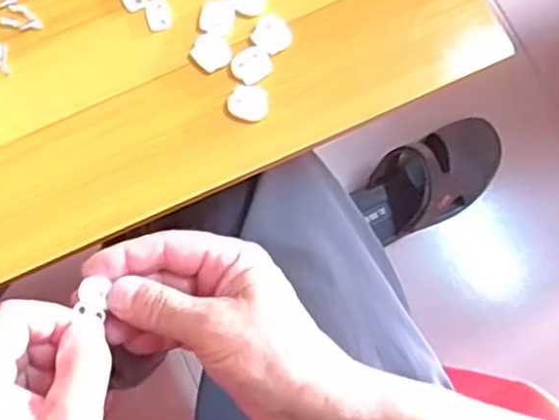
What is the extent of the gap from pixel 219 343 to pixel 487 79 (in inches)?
32.75

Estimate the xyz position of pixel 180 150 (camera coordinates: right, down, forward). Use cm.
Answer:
(-5.8, -3.5, 39.5)

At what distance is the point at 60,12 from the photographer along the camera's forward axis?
1.325 ft

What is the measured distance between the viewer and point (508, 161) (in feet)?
3.494

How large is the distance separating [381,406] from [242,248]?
0.336 ft

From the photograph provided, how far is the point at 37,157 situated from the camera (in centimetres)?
38.5

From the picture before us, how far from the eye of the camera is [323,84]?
1.347ft

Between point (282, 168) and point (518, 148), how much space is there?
0.672m

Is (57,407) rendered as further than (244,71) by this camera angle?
No

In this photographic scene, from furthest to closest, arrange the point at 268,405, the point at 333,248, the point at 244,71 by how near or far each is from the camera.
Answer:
the point at 333,248 → the point at 244,71 → the point at 268,405

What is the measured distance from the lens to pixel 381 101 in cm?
41.7

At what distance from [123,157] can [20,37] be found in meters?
0.097

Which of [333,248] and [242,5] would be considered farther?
[333,248]

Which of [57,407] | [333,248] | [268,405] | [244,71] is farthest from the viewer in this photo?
[333,248]

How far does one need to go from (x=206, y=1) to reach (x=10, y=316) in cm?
21.8

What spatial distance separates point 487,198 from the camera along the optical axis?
1105 millimetres

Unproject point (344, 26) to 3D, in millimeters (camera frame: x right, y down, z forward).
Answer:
(37, -110, 420)

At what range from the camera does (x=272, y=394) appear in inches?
12.54

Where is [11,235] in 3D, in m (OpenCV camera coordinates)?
(-0.154, 0.014, 0.377)

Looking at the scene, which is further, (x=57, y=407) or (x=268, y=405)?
(x=268, y=405)

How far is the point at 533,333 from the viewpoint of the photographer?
1.102 m

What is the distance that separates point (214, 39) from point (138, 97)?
5.7 centimetres

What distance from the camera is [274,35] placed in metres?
0.410
